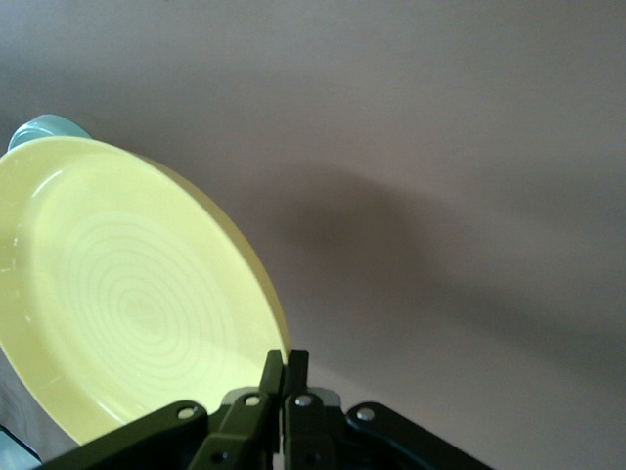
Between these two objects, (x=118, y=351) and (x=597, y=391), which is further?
(x=597, y=391)

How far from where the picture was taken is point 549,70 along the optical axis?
0.219 metres

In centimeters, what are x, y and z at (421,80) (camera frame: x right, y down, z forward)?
(7.0, -10.3, 24.9)

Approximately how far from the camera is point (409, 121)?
0.855ft

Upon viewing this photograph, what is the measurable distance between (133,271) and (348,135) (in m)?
0.175

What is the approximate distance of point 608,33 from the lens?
20.3 cm

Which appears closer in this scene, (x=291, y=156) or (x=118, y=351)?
(x=118, y=351)

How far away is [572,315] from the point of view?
0.260 metres

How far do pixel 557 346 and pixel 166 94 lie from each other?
1.234 feet

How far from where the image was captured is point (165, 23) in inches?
12.29

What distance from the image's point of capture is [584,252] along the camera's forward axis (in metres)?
0.243

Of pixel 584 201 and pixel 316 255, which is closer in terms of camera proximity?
pixel 584 201

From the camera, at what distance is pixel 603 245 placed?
237 millimetres

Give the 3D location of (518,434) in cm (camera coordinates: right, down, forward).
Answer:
(16.9, 16.4, 31.1)

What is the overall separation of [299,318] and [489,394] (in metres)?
0.175

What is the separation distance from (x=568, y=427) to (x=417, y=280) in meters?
0.162

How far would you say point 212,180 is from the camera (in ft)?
1.144
